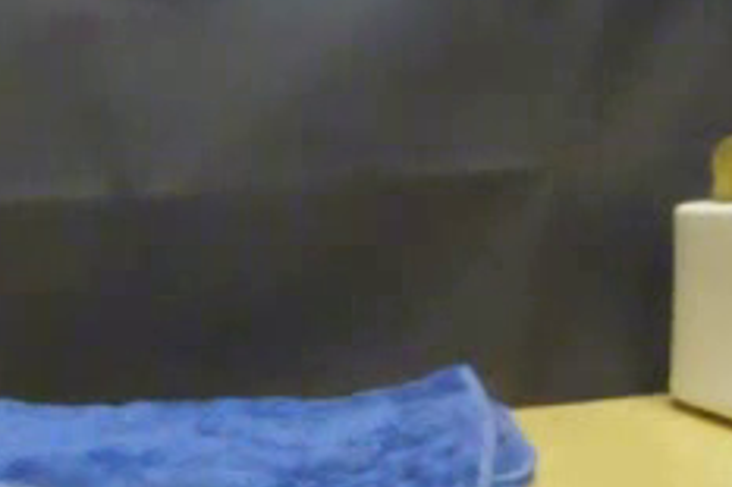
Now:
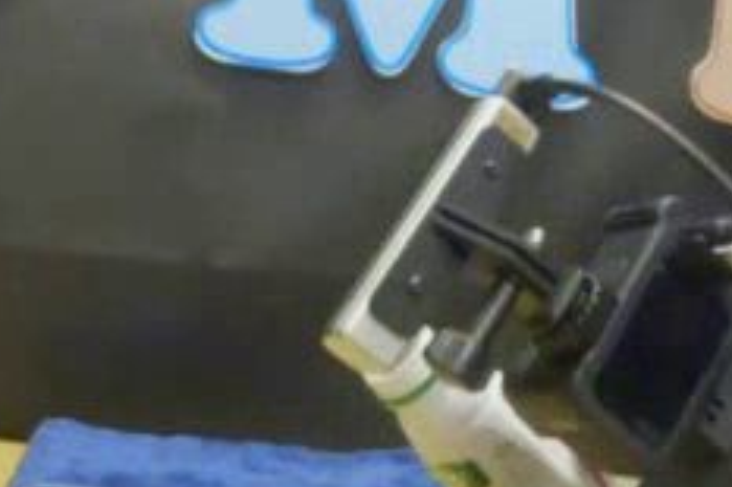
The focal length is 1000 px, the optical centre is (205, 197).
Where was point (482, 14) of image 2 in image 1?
out of view
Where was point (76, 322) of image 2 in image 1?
[4, 285]
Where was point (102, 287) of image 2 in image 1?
[24, 242]
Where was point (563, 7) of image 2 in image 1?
out of view
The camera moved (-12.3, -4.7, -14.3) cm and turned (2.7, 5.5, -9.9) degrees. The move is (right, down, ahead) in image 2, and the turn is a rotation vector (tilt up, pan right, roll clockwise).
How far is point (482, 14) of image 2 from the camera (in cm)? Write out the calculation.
In image 1: out of view, so can't triangulate
Depth by eye ≈ 92.9 cm
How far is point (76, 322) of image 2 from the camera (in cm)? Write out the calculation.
In image 1: (4, 285)
Lens distortion: too large to triangulate
Depth by eye ≈ 86.4 cm
